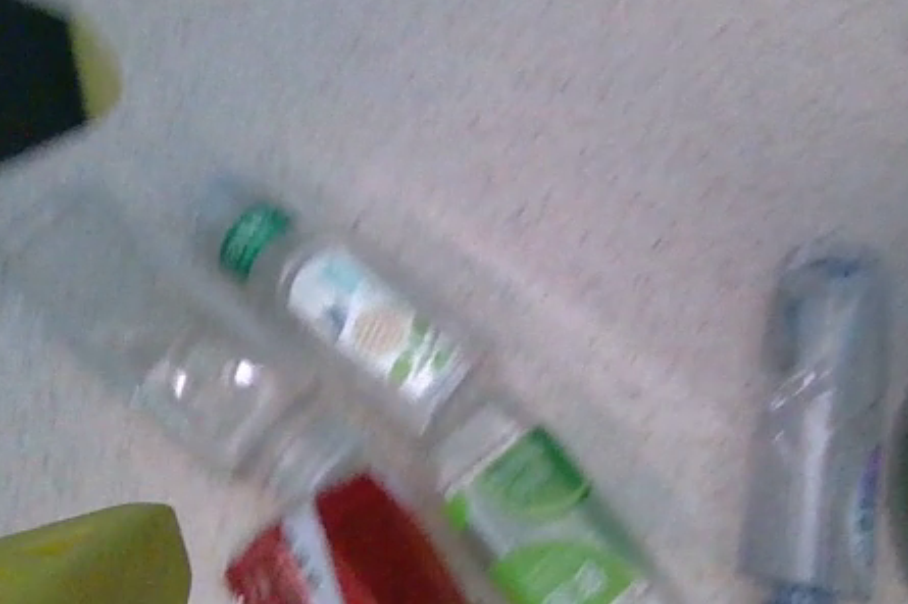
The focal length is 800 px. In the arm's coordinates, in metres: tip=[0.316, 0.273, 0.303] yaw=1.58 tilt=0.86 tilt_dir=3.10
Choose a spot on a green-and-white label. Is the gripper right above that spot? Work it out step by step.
Green-and-white label: pixel (570, 568)
Spot straight below the gripper: (542, 568)
Offset right in the picture ≈ 0.010 m
Offset up in the picture ≈ 0.000 m
Picture right, in the arm's axes = (cos(yaw), sin(yaw)) = (cos(1.58), sin(1.58)) = (-0.009, 1.000)
Picture up, in the arm's axes = (-sin(yaw), cos(yaw)) = (-1.000, -0.009)
Move = offset right · picture right + offset up · picture up = 0.010 · (-0.009, 1.000) + 0.000 · (-1.000, -0.009) = (0.000, 0.010) m
Goal = tip + move = (0.316, 0.273) + (0.000, 0.010) = (0.316, 0.283) m
Length of the move = √(0.000² + 0.010²) = 0.010 m
Lined up (within 0.02 m)? 0.010 < 0.02, so yes
